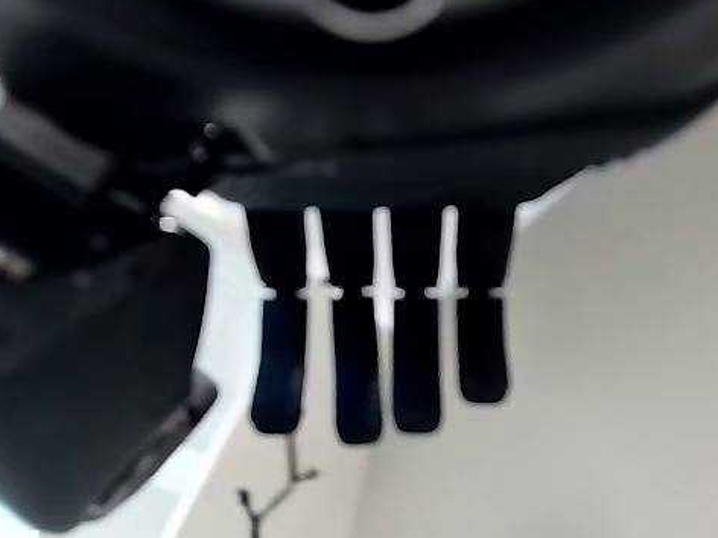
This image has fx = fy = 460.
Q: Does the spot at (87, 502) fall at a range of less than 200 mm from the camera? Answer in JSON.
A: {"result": true}
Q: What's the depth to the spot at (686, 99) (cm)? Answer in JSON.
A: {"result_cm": 5.9}
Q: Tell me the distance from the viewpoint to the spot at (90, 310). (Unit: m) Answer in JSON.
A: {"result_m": 0.065}
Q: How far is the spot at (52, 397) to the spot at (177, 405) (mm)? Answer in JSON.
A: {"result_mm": 25}
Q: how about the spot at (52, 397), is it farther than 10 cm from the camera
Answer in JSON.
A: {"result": false}
